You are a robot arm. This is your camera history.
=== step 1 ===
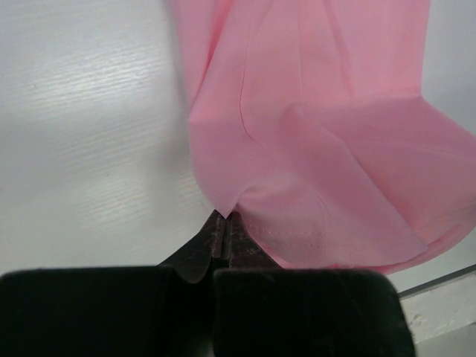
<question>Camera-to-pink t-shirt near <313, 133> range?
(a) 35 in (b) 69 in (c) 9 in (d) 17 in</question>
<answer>c</answer>
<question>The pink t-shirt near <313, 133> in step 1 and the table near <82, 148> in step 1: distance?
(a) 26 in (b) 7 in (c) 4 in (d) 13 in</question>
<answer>b</answer>
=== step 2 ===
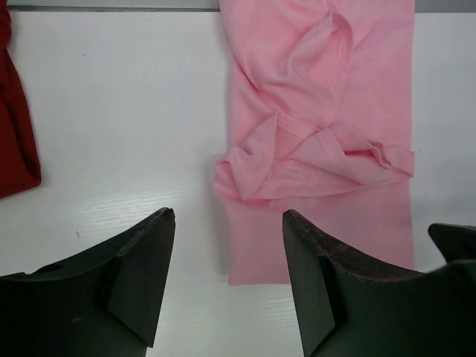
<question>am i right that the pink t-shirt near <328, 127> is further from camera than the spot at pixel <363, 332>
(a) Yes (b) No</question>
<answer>a</answer>
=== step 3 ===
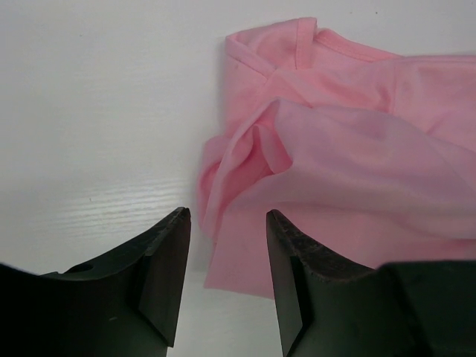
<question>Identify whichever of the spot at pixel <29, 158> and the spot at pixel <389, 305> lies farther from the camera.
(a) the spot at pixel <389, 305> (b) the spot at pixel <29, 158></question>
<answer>b</answer>
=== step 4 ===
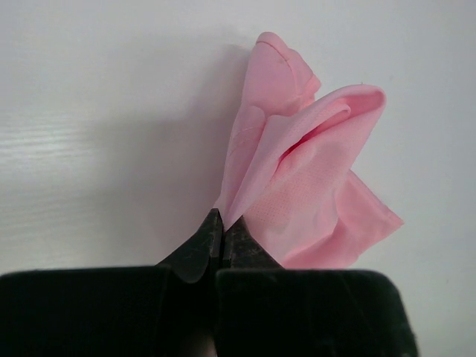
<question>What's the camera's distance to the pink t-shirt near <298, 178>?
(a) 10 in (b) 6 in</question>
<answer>b</answer>
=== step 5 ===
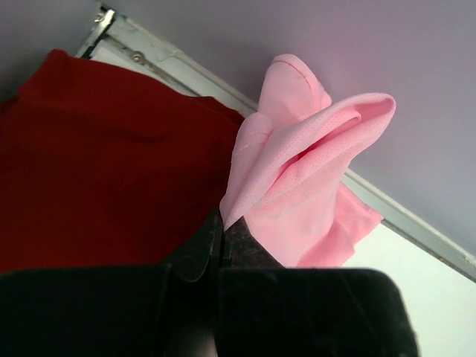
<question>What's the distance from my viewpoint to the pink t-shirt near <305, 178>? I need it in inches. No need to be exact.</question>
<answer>6 in.</answer>
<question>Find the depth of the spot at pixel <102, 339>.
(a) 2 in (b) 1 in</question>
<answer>b</answer>
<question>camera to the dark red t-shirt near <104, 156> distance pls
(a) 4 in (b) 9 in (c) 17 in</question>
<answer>b</answer>
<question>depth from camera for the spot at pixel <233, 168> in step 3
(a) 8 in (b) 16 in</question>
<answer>a</answer>
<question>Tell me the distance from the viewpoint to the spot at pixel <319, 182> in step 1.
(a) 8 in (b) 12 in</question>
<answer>a</answer>
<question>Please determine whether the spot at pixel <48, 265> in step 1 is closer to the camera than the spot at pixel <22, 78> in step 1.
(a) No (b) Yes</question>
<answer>a</answer>
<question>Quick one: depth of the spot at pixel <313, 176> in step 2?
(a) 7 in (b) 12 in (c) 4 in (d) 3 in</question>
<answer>b</answer>
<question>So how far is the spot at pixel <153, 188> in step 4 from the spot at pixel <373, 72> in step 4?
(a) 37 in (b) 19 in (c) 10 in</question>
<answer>c</answer>
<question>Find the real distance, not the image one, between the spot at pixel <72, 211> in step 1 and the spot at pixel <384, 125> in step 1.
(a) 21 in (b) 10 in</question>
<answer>b</answer>
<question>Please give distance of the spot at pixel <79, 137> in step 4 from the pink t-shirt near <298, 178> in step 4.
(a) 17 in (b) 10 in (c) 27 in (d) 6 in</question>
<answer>d</answer>
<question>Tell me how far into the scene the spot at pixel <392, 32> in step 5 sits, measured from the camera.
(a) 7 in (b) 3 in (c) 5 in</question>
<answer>a</answer>
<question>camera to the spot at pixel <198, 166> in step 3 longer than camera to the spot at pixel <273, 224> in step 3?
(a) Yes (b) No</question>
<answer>a</answer>
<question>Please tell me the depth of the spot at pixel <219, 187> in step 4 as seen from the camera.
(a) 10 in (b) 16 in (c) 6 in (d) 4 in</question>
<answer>a</answer>
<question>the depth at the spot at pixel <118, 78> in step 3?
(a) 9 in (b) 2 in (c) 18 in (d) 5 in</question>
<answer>a</answer>
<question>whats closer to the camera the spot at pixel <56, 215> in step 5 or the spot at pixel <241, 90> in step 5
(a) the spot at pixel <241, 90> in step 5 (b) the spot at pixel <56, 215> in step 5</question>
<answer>b</answer>
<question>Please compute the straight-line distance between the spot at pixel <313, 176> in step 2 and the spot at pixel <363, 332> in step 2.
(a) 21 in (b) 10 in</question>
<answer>b</answer>
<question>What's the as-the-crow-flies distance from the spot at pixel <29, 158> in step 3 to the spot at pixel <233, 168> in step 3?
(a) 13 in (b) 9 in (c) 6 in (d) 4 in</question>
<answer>c</answer>
